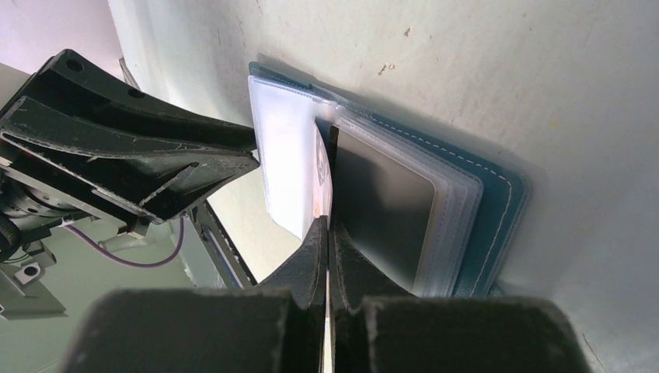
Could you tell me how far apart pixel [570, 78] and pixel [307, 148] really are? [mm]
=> 108
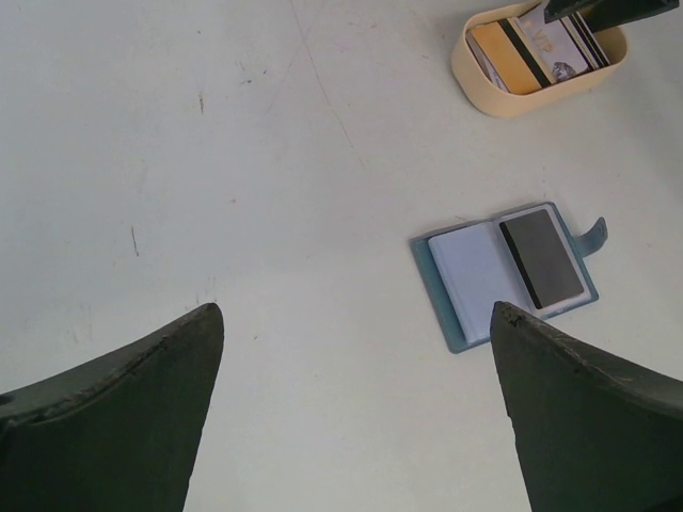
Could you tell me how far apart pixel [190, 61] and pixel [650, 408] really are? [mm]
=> 459
